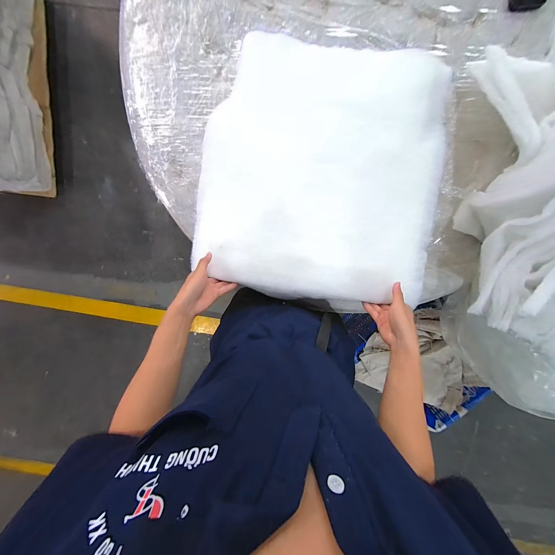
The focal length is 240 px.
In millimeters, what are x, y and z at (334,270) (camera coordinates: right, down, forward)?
(132, -17, 550)

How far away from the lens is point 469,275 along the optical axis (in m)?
0.628

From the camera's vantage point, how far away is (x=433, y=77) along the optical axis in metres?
0.470

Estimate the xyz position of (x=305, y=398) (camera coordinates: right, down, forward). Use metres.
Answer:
(0.030, 0.129, 0.254)

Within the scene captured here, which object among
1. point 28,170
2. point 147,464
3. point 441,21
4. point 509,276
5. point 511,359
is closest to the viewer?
point 147,464

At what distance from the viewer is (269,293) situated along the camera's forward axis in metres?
0.578

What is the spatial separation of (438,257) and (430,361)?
84.6 cm

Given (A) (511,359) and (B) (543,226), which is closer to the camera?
(B) (543,226)

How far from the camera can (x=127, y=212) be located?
4.661ft

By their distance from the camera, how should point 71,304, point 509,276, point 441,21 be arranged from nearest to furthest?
point 509,276, point 441,21, point 71,304

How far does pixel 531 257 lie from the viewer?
429 mm

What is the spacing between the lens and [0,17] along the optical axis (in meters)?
1.004

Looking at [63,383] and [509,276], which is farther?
[63,383]

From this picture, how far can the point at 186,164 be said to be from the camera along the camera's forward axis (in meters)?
0.604

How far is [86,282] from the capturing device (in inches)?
59.48

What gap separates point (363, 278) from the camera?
1.811 feet

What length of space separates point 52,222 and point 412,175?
1.795m

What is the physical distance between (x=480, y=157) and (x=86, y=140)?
1.837 meters

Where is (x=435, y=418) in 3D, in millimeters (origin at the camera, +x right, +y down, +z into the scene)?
(804, 715, 1208)

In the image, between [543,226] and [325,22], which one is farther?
[325,22]

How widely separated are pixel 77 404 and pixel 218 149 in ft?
6.404

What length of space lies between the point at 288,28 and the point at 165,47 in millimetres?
287

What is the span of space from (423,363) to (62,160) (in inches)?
87.70
